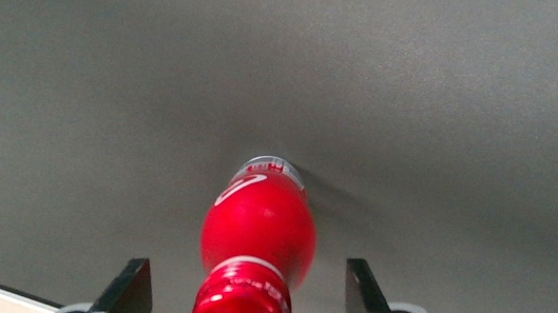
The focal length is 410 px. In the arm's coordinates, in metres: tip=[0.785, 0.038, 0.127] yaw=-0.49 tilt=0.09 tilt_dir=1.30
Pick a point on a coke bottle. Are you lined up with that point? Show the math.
Coke bottle: pixel (255, 274)
Spot straight below the gripper: (243, 271)
Offset right in the image ≈ 0.008 m
Offset up in the image ≈ 0.015 m
Image right, in the arm's axes = (cos(yaw), sin(yaw)) = (cos(-0.49), sin(-0.49)) = (0.882, -0.471)
Image up, in the arm's axes = (-sin(yaw), cos(yaw)) = (0.471, 0.882)
Move = offset right * image right + offset up * image up = 0.008 * (0.882, -0.471) + 0.015 * (0.471, 0.882) = (0.014, 0.009) m
New position = tip + move = (0.785, 0.038) + (0.014, 0.009) = (0.799, 0.047) m
Length of the move = sqrt(0.014^2 + 0.009^2) = 0.017 m
Lined up (within 0.02 m)? 0.017 < 0.02, so yes
